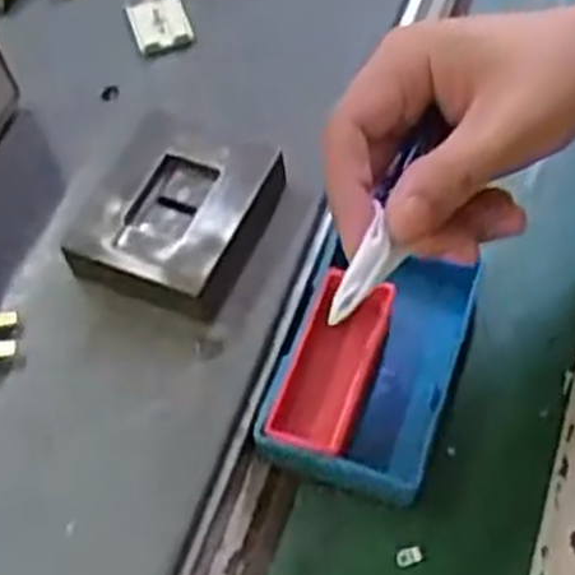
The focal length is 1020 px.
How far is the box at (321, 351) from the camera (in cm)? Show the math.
Edges: (383, 284), (317, 454)
Actual size: about 7.9 cm
Size in pixels = sqrt((383 - 317)^2 + (454 - 284)^2) = 182 px
Distance = focal length * actual size / size in pixels = 1020 * 7.9 / 182 = 44.3 cm
